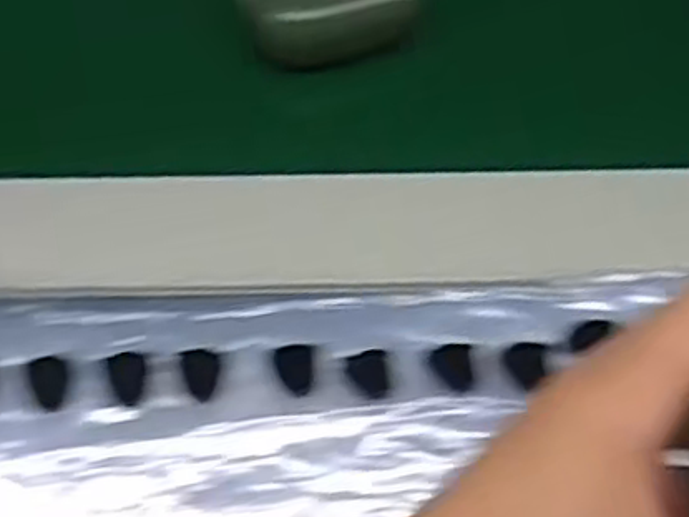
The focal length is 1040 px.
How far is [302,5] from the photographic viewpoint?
1.111 ft

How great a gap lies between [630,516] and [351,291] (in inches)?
5.68

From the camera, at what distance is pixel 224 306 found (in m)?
0.31

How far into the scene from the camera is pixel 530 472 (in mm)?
189

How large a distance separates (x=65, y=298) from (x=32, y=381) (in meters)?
0.03

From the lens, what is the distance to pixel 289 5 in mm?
340

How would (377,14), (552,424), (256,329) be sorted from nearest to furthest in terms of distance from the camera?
1. (552,424)
2. (256,329)
3. (377,14)

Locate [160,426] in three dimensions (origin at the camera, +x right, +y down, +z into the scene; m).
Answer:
(-0.050, 0.046, 0.283)

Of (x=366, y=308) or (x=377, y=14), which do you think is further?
(x=377, y=14)

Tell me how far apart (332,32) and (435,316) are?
102 mm

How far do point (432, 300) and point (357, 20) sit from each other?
0.320ft

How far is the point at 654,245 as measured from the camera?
0.60 m

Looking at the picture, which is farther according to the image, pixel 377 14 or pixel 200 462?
pixel 377 14

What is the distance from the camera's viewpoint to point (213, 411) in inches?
11.29

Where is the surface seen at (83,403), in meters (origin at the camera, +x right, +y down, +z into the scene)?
(-0.071, 0.040, 0.283)

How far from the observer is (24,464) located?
273 mm

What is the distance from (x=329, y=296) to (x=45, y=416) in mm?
89

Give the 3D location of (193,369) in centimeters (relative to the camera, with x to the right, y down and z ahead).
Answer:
(-4.3, 3.1, 29.2)

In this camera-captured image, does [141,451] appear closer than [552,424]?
No

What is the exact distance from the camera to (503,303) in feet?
1.01

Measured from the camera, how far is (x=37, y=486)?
0.886 ft

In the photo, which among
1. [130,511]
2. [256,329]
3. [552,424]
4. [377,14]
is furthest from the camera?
[377,14]

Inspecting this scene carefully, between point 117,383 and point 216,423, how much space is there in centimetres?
3.0
